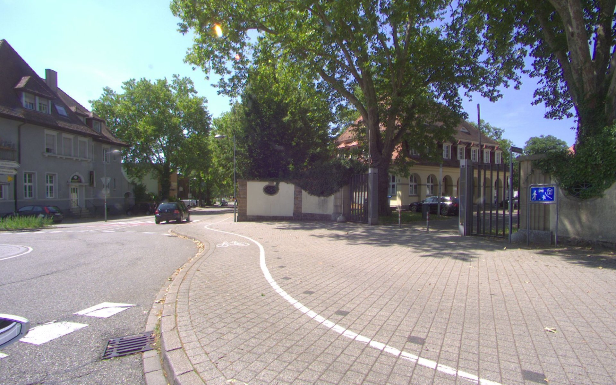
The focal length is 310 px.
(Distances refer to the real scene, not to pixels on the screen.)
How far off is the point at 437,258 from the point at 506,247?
3.43m

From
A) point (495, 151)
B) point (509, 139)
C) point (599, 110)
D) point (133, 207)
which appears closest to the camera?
point (599, 110)

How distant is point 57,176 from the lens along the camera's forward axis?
2974 cm

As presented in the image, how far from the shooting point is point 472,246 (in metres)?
10.0

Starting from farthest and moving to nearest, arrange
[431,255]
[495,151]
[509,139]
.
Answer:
[509,139], [495,151], [431,255]

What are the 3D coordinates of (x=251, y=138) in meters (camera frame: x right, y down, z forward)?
(-3.99, -4.08, 22.19)

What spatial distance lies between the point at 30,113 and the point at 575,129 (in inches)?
1452

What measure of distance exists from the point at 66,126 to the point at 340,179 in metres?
27.7

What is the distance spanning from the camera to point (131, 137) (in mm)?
43448

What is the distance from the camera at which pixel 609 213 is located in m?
8.85

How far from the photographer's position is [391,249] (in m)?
9.42

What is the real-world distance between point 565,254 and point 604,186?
2450mm

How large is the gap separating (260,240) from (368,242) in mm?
3796

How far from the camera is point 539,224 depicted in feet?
34.4

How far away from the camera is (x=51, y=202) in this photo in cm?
2901

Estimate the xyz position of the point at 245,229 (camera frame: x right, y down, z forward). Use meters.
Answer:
(-3.06, 1.48, 15.40)

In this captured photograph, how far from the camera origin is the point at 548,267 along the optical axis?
6.68 metres

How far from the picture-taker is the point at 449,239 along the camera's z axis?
39.0ft

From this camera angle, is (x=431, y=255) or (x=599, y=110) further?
(x=599, y=110)

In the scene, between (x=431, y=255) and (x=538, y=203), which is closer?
(x=431, y=255)

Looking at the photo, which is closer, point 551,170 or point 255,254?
point 255,254

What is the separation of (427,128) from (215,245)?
15.2 m

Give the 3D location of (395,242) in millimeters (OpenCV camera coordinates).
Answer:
(3021, 1472, 10971)
